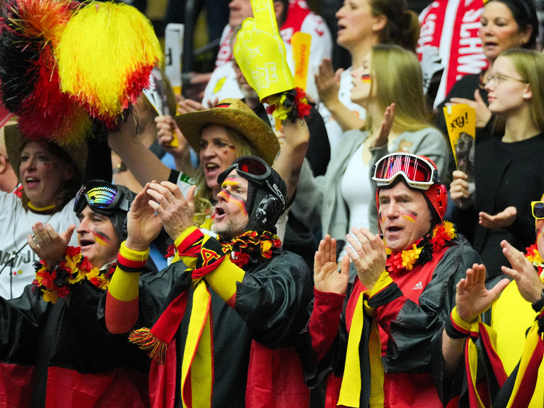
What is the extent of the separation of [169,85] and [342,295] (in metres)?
5.23

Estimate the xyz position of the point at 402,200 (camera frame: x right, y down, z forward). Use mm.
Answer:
(675, -19, 9513)

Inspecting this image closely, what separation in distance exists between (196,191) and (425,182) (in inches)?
95.9

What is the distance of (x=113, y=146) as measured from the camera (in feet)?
39.0

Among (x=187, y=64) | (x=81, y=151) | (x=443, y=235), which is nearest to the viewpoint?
(x=443, y=235)

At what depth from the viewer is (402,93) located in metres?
12.3

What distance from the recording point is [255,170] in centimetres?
966

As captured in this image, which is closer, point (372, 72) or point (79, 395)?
point (79, 395)

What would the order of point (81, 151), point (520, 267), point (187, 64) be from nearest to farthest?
point (520, 267)
point (81, 151)
point (187, 64)

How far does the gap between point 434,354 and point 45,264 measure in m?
2.31

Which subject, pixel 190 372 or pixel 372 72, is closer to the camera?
pixel 190 372

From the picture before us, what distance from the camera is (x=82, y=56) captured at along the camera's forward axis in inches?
419

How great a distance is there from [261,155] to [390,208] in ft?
7.12

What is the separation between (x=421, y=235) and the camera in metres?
9.53

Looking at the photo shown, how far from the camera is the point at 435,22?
606 inches

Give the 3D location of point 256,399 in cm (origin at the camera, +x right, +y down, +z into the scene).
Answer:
(-8, 93, 877)

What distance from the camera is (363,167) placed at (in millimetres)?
12210

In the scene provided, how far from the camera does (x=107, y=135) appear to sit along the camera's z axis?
1157 centimetres

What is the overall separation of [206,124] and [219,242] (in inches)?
95.2

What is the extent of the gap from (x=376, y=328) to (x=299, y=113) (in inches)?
88.1

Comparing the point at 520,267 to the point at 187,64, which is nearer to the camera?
the point at 520,267

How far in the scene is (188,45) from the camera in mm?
18939

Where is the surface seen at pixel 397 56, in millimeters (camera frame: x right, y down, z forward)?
(847, -999, 12425)
